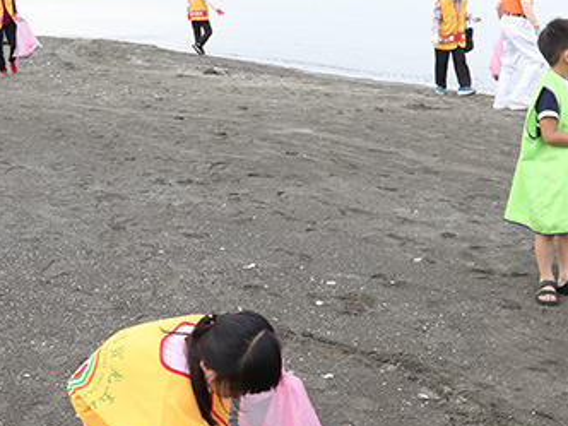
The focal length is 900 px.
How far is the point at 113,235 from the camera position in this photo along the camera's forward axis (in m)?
5.84

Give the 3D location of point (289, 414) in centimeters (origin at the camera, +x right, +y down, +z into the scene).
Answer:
(2, 63, 275)

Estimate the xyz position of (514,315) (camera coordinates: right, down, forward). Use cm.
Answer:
(118, 53, 458)

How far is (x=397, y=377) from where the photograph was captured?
3906 mm

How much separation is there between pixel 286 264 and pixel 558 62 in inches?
74.1

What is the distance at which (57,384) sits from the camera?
387cm

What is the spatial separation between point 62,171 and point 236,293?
3.12 m

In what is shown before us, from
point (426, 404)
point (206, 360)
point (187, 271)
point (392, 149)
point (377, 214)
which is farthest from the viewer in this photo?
point (392, 149)

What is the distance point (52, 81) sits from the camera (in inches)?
504

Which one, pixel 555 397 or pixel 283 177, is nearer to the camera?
pixel 555 397

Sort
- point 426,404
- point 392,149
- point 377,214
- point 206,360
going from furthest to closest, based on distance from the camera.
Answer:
point 392,149 > point 377,214 > point 426,404 > point 206,360

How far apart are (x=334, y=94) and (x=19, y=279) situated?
722 centimetres

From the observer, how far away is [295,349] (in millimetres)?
4164

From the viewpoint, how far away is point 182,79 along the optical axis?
13021 mm

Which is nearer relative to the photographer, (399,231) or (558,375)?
(558,375)

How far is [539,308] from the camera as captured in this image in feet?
15.4

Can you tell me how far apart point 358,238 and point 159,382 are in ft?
11.0

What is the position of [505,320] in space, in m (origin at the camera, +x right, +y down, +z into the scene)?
(1.12, 0.55, 4.51)

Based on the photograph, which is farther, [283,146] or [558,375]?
[283,146]

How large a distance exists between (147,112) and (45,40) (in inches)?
476

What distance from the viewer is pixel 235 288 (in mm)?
4943

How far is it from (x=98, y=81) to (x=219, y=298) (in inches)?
338

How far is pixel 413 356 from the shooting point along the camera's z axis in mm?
4101
